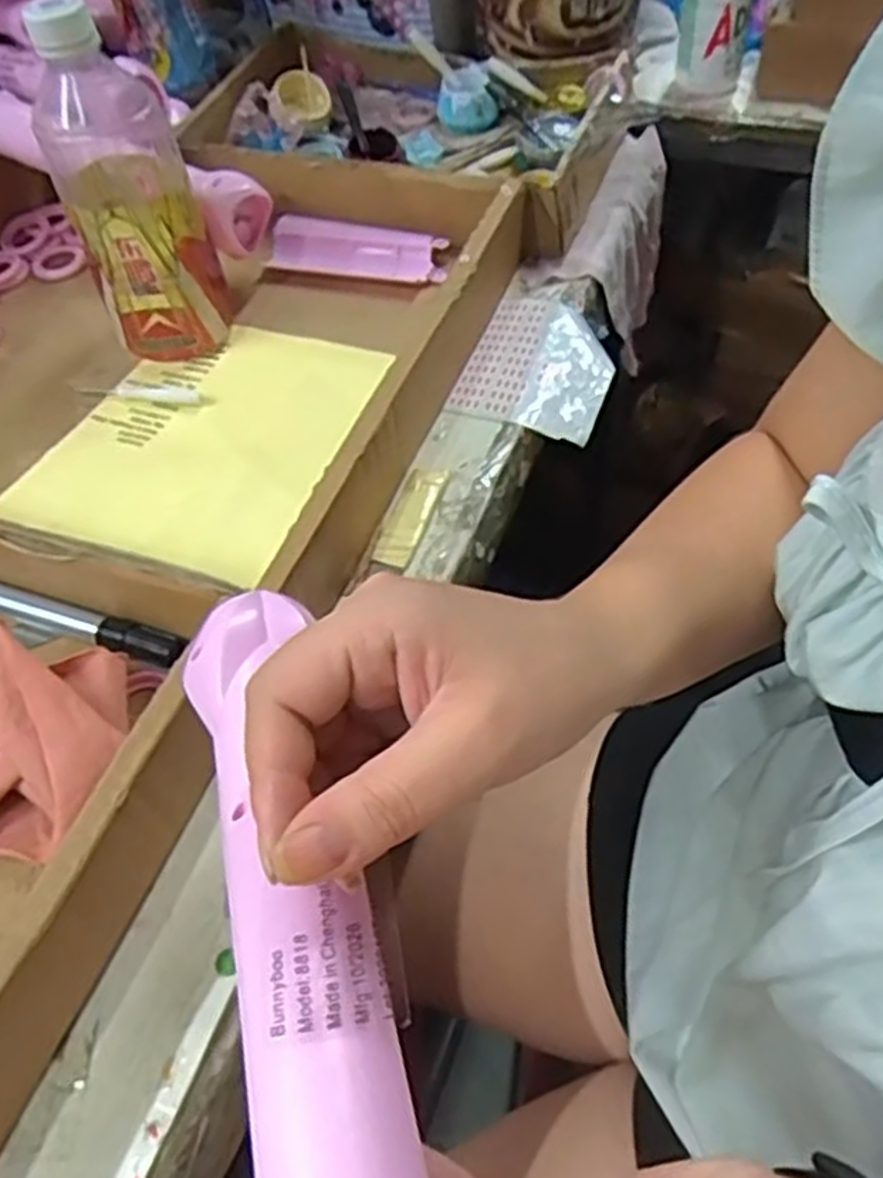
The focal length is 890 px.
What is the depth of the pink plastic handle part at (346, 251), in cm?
60.3
